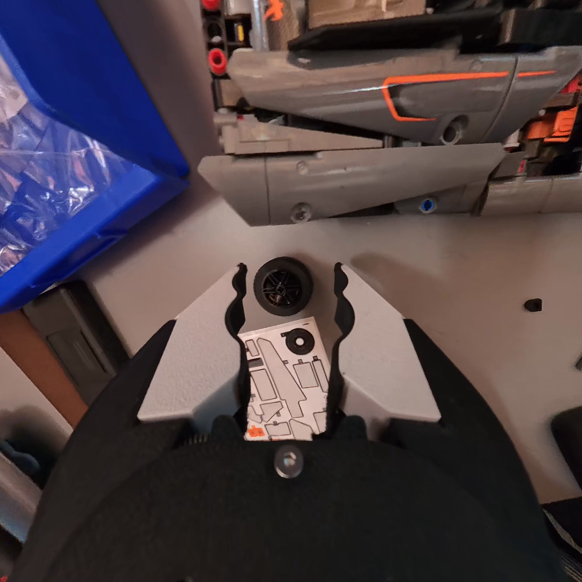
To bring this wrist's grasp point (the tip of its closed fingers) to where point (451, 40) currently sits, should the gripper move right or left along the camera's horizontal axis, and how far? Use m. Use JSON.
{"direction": "right", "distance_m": 0.047}

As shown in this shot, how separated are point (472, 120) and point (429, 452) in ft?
0.33

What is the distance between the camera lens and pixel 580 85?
88mm

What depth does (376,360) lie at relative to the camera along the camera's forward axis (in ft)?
0.25

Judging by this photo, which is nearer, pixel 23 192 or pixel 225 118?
pixel 225 118

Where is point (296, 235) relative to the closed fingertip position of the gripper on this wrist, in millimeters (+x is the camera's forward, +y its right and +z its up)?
(24, 4, 25)

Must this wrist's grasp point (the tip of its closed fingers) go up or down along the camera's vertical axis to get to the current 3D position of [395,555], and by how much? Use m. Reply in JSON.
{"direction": "down", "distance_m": 0.057}

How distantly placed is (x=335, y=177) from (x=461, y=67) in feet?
0.15

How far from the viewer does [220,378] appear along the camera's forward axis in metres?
0.07

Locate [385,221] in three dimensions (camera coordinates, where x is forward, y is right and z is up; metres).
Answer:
(0.162, 0.062, 0.046)

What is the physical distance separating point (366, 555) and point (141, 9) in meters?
0.27

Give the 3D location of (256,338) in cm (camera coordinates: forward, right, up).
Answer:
(20.7, -2.9, -4.0)

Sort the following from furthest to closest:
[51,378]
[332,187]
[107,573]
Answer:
[51,378] > [332,187] > [107,573]

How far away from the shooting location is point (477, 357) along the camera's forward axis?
0.574 ft

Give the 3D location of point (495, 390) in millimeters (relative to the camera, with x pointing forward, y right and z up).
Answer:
(179, 150, -73)

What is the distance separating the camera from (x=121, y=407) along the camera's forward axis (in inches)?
2.47

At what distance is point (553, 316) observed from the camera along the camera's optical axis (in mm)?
158

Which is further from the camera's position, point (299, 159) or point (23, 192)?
point (23, 192)

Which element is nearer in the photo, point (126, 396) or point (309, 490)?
point (309, 490)

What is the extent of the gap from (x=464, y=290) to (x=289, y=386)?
15.4 centimetres

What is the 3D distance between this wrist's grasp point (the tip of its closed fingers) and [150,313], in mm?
149

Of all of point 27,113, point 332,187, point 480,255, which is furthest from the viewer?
point 27,113

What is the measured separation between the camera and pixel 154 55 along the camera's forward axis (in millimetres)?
160

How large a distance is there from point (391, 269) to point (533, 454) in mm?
184

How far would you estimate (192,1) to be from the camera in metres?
0.15

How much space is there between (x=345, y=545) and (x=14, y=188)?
0.30 metres

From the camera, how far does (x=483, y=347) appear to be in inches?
6.78
